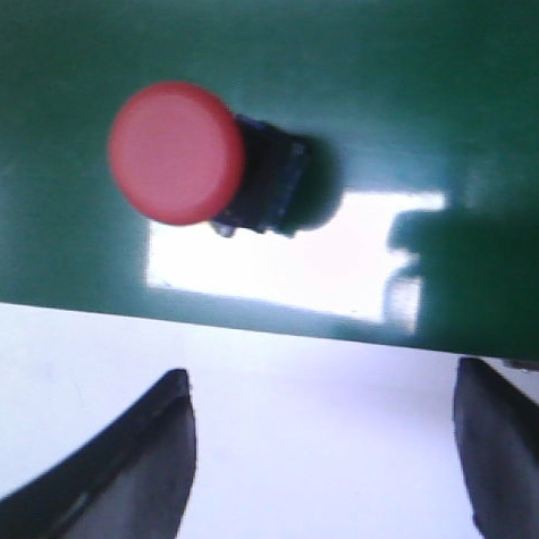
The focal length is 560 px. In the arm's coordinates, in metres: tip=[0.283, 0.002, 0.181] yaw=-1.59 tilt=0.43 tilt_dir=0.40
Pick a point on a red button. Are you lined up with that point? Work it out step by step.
Red button: pixel (175, 144)
Spot straight below the gripper: (378, 345)
Gap right in the picture ~ -0.047 m
Gap up in the picture ~ 0.064 m
Picture right, in the arm's axes = (cos(yaw), sin(yaw)) = (cos(-1.59), sin(-1.59)) = (-0.019, -1.000)
Picture up, in the arm's axes = (-sin(yaw), cos(yaw)) = (1.000, -0.019)
Move = gap right * picture right + gap up * picture up = -0.047 * (-0.019, -1.000) + 0.064 * (1.000, -0.019) = (0.065, 0.046) m
New position = tip + move = (0.283, 0.002) + (0.065, 0.046) = (0.348, 0.048) m
Distance to move = sqrt(0.065**2 + 0.046**2) = 0.080 m
Lined up (within 0.02 m)? 0.080 >= 0.02, so no
